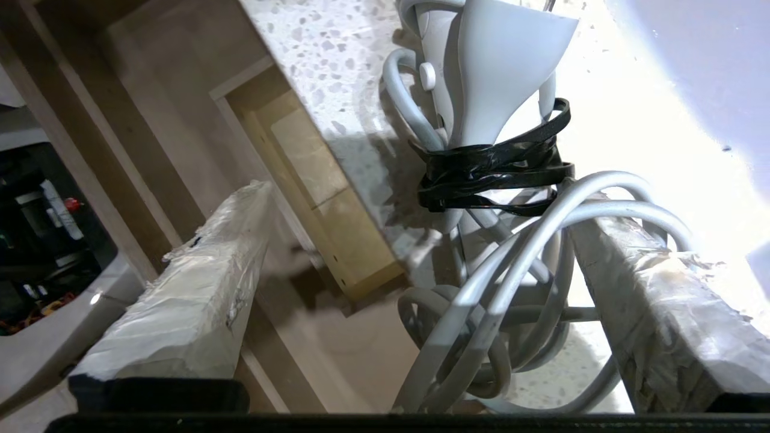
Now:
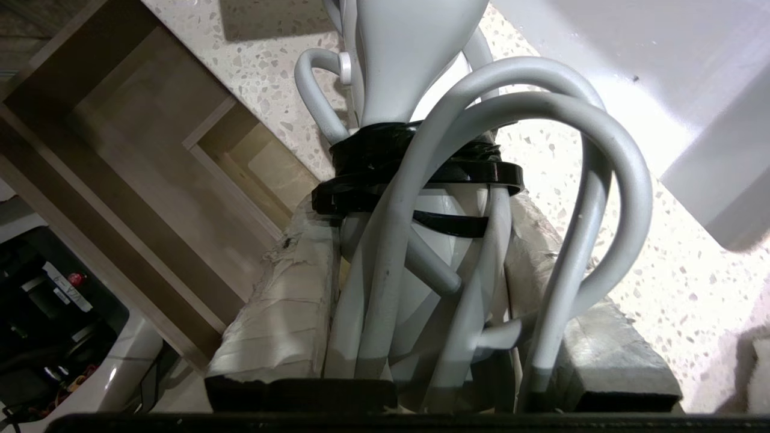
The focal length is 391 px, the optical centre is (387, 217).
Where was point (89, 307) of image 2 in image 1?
[79, 235]
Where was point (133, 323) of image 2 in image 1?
[119, 263]
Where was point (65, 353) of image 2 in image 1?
[47, 275]
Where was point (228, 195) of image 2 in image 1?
[245, 156]
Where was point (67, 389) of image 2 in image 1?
[41, 311]
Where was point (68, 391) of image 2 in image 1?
[41, 314]
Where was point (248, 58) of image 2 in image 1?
[311, 34]
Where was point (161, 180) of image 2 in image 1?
[179, 125]
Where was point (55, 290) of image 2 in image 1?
[49, 210]
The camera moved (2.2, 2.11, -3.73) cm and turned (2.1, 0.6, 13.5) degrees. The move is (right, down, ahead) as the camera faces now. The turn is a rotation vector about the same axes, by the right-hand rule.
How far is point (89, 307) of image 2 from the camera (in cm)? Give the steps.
In image 1: (79, 235)
Lens distortion: small
Corrected for the turn = (79, 235) rotated by (-2.1, -0.6, -13.5) degrees = (85, 322)
Disparity in y = 322 - 307 = 15 px
Pixels from centre = 322 - 217 = 105 px
Depth = (focal length * move down - pixels from centre * move ahead) / disparity = (391 * 2.11 - 105 * (-3.73)) / 15 = (825.01 - (-391.65)) / 15 = 1216.66 / 15 = 81.1 cm
